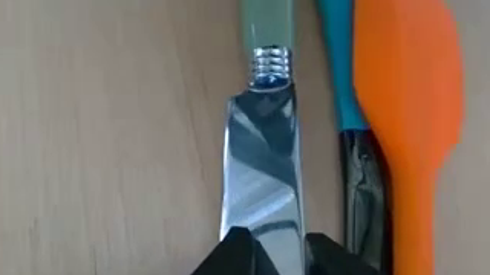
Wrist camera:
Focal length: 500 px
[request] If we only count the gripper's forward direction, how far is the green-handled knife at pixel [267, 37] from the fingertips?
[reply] 0.006 m
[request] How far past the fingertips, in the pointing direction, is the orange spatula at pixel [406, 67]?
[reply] 0.005 m
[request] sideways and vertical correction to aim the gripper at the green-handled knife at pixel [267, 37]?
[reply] left by 0.004 m, up by 0.046 m
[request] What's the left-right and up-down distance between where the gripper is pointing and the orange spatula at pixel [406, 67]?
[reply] right by 0.024 m, up by 0.040 m
